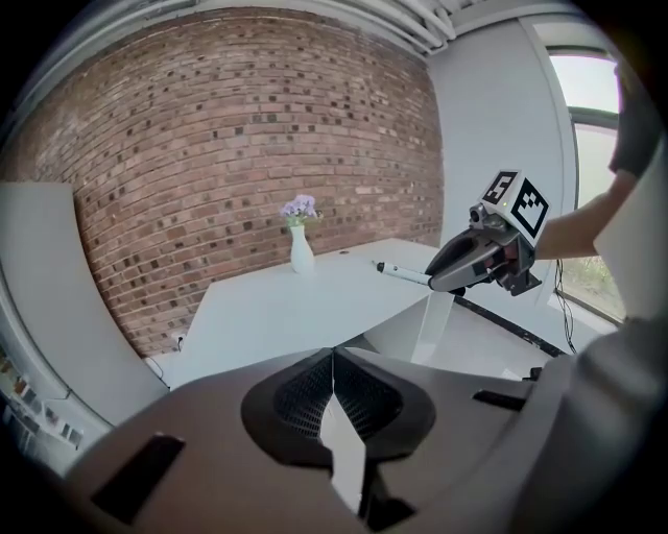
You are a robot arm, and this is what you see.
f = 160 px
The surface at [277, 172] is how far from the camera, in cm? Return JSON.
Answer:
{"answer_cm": 72.1}
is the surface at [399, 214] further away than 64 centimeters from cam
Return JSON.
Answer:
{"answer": true}
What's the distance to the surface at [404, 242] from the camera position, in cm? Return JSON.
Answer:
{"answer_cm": 106.3}
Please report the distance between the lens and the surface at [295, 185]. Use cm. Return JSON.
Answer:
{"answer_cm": 78.5}
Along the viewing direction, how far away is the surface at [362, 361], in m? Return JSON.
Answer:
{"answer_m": 0.085}
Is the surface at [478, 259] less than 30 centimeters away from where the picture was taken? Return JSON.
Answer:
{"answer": true}
